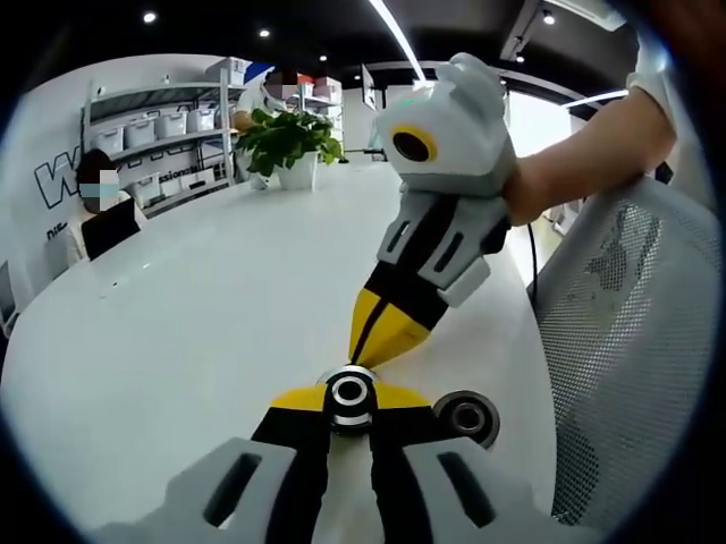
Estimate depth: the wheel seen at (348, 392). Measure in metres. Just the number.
0.125
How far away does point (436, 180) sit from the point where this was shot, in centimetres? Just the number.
13.3
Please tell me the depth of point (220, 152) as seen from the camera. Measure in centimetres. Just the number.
229.4
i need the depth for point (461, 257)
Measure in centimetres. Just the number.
12.3
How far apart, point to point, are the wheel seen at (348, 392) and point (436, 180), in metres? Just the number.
0.135
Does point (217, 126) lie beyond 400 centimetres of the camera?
no
